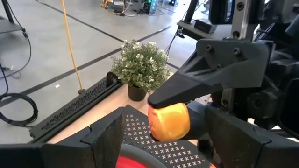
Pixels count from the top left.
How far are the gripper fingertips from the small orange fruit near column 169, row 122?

1.7 centimetres

